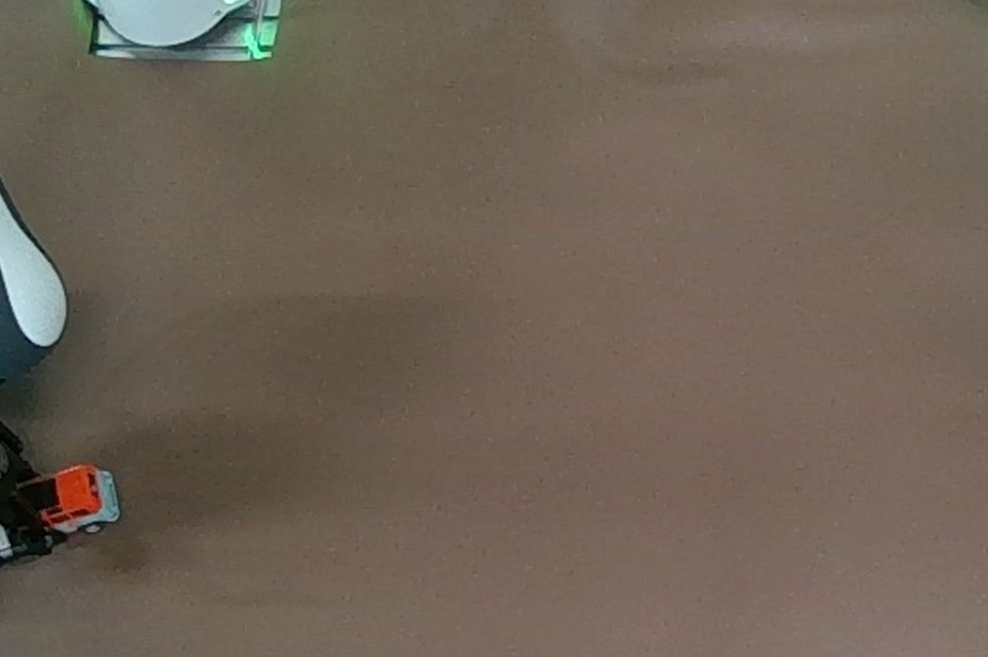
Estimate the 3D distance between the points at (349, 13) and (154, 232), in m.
0.321
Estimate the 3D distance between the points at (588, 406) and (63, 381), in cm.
51.3
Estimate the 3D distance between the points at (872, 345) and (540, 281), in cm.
33.5
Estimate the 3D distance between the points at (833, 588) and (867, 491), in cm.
9.9
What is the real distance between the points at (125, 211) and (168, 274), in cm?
8.7
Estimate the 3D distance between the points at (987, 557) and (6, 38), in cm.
115.9
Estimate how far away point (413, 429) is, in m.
1.116
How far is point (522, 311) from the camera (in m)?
1.156
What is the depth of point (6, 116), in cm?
122.3
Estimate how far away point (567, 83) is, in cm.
122.0
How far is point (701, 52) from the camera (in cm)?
124.0
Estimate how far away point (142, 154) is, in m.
1.216
